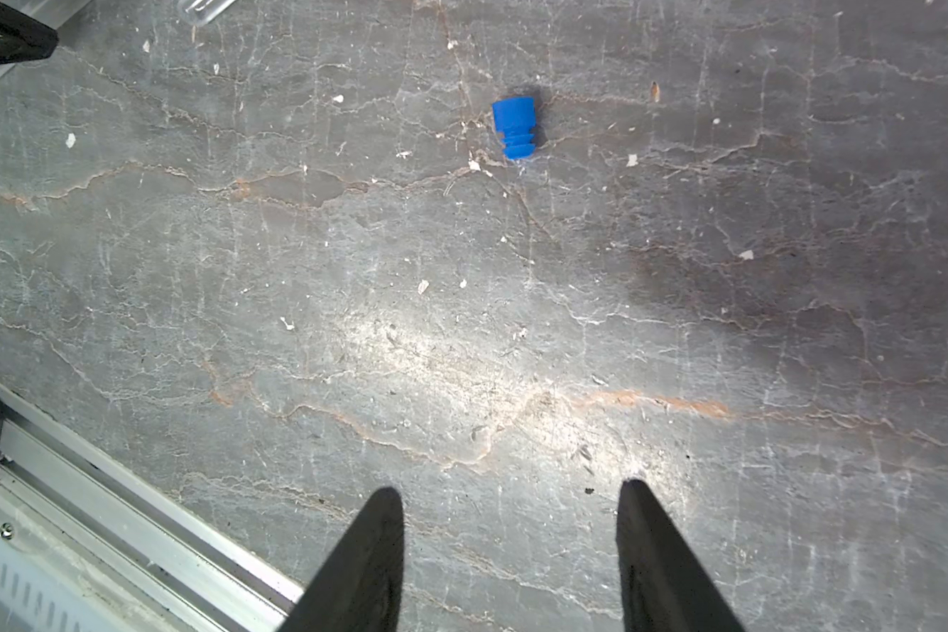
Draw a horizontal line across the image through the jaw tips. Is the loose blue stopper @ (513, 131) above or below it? Above
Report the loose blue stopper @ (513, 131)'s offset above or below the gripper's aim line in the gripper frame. Up: 4.5 centimetres
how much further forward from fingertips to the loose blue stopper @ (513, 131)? 12.2 centimetres
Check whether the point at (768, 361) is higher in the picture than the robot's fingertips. Yes
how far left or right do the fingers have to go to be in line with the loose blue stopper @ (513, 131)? Right: 0.2 centimetres
